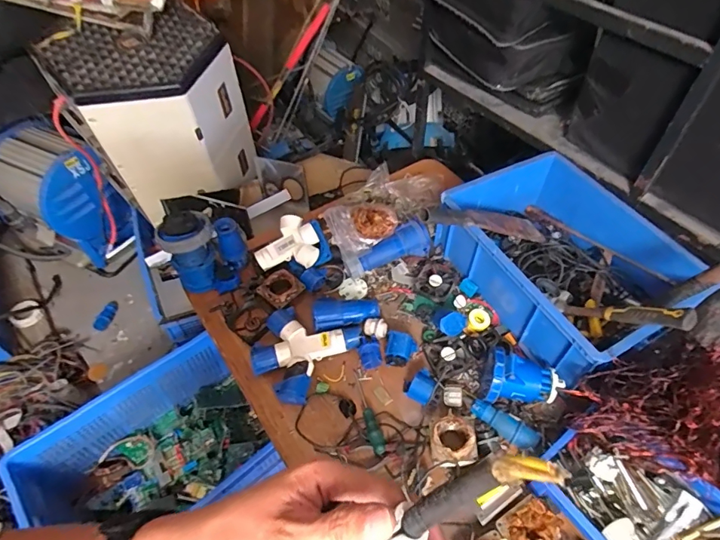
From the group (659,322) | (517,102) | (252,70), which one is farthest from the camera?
(252,70)

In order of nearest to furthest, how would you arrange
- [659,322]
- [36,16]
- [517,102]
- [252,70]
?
[659,322] → [517,102] → [36,16] → [252,70]

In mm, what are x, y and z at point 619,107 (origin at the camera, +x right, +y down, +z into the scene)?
(595, -372, 971)

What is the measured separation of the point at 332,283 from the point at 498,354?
0.421m

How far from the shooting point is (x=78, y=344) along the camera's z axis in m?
1.743

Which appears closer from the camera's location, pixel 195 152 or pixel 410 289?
pixel 410 289

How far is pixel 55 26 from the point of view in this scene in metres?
1.311

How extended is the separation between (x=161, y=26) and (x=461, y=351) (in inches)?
48.18

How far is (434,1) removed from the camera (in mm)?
1147

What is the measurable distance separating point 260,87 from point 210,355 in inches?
43.37

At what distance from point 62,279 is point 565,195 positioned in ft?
6.316

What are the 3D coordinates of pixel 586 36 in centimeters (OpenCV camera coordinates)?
(58.4, -60.1, 109.9)

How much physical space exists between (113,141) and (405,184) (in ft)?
2.757

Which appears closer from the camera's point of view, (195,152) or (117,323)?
(195,152)

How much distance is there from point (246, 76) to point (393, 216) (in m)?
1.094

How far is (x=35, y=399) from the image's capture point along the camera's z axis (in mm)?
1559

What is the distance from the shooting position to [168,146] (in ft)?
4.552

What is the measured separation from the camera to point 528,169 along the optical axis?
1048 millimetres

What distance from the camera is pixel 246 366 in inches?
35.94

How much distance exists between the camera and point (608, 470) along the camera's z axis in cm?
69.2

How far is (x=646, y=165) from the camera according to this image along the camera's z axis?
0.917m

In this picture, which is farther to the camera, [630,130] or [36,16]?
[36,16]

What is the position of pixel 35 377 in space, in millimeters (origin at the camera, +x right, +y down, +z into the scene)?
(-1127, 376, 1631)
